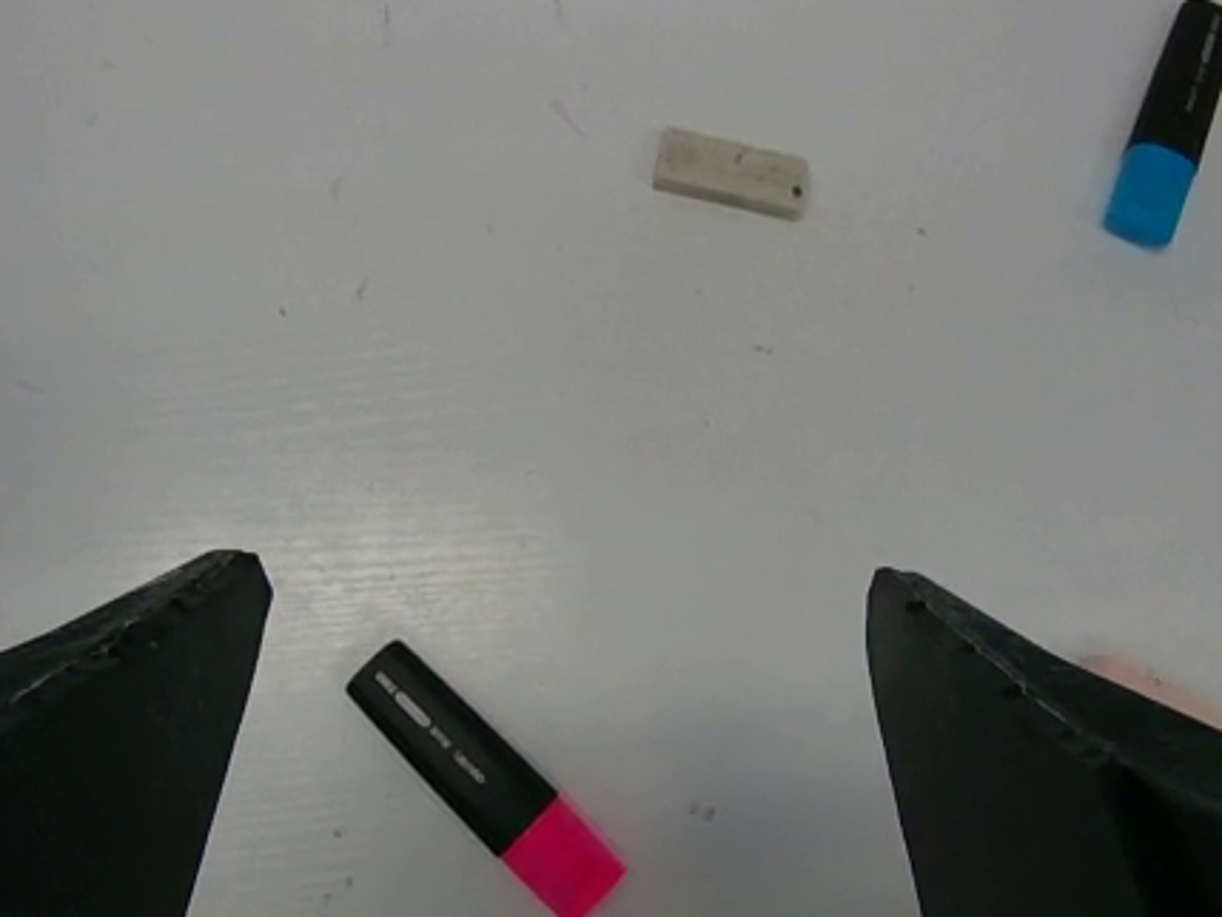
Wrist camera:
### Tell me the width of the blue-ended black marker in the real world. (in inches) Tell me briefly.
Roughly 1.0 inches.

